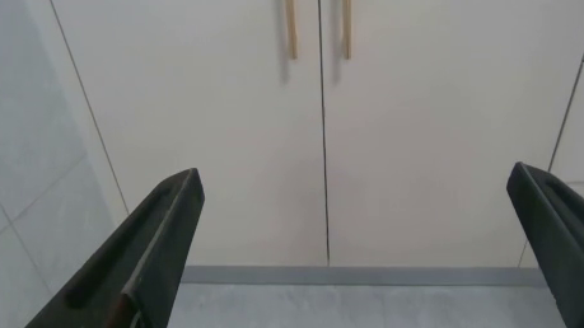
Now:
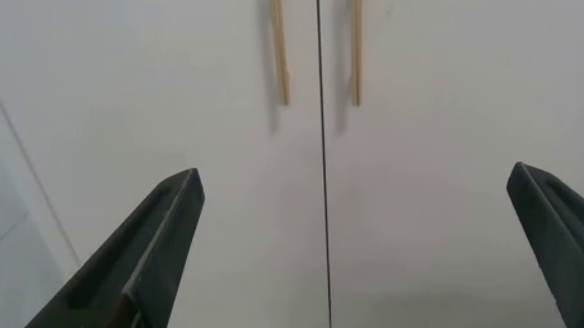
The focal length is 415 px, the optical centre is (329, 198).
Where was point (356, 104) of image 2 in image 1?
[347, 58]
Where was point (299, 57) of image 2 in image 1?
[304, 23]
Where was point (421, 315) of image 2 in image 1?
[403, 244]
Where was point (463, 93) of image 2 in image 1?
[427, 50]
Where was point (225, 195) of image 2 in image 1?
[245, 136]
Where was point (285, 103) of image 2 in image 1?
[294, 58]
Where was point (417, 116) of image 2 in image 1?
[394, 69]
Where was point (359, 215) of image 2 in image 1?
[350, 153]
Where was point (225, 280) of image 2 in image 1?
[242, 213]
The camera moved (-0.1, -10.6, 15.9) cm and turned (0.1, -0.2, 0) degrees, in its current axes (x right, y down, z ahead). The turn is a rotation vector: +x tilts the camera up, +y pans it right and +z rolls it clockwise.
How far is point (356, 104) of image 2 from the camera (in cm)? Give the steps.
In image 1: (347, 58)
Lens distortion: small
With the camera's turn undone = (347, 58) rotated by (-0.1, 0.2, 0) degrees = (348, 59)
Disparity in y = 59 - 104 = -45 px
Pixels from centre = 59 - 198 = -139 px
Depth = (focal length * move down - pixels from centre * move ahead) / disparity = (415 * (-10.6) - (-139) * 15.9) / (-45) = (-4399 - (-2210.1)) / (-45) = -2188.9 / (-45) = 48.6 cm
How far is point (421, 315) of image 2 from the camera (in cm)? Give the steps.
In image 1: (403, 244)
Lens distortion: small
With the camera's turn undone = (403, 244) rotated by (-0.1, 0.2, 0) degrees = (405, 245)
Disparity in y = 245 - 315 = -70 px
Pixels from centre = 245 - 198 = 47 px
Depth = (focal length * move down - pixels from centre * move ahead) / disparity = (415 * (-10.6) - 47 * 15.9) / (-70) = (-4399 - 747.3) / (-70) = -5146.3 / (-70) = 73.5 cm
